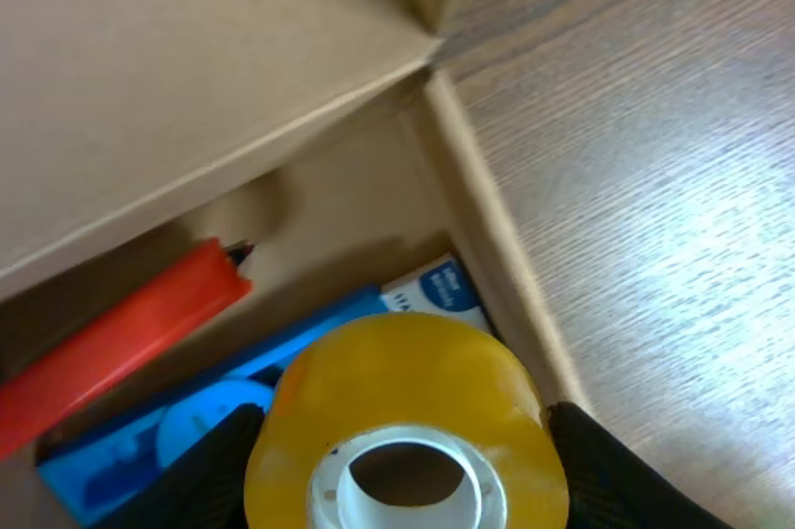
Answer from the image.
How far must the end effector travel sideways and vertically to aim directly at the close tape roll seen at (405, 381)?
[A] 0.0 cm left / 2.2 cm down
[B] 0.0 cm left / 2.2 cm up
B
